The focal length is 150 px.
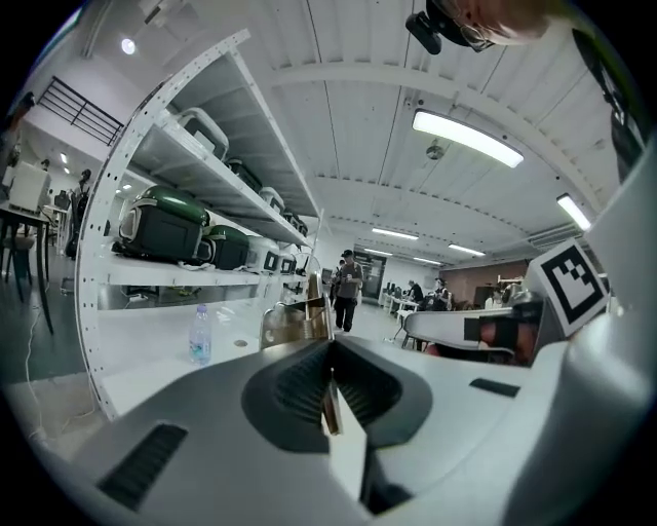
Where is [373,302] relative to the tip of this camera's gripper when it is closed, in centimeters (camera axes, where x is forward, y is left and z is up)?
(496.4, -148.3, -130.7)

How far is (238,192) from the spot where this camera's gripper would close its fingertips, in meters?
0.733

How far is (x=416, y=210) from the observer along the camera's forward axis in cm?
303.3

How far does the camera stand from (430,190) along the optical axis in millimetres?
2272

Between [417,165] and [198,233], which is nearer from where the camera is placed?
[198,233]

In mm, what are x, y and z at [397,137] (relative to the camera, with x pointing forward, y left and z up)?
(1473, -822, 1510)

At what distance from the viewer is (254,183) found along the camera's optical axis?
85.0 centimetres

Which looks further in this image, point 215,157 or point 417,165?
point 417,165

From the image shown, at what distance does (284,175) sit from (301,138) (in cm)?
122.8

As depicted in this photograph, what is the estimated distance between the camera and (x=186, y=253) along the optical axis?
0.494m

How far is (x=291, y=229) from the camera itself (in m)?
1.194

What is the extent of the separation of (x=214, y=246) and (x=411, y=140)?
223.9 centimetres

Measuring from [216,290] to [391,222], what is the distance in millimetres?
4575

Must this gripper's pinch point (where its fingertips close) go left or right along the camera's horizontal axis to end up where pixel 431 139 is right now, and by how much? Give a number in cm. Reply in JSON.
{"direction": "right", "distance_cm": 118.5}

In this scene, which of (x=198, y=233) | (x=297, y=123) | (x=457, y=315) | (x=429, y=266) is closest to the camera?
(x=457, y=315)

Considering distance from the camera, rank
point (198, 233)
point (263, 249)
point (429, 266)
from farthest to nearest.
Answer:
point (429, 266) → point (263, 249) → point (198, 233)

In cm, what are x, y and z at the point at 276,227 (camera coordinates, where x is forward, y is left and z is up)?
(123.1, 43.6, 29.1)

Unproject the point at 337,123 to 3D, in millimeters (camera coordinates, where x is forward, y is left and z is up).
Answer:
(1497, -96, 1673)

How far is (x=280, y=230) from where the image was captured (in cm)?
129.8

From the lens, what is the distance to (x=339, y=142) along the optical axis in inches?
70.79

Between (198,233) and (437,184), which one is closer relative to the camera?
(198,233)

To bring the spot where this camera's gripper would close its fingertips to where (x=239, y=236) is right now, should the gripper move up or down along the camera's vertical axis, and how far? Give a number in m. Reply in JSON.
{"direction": "up", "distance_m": 0.207}

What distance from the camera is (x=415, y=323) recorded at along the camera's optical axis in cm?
14.0

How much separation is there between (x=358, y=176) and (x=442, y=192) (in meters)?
1.507

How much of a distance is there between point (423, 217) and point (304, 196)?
3034 millimetres

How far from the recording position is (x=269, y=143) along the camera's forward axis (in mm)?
789

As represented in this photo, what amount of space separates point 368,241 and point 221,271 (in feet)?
15.911
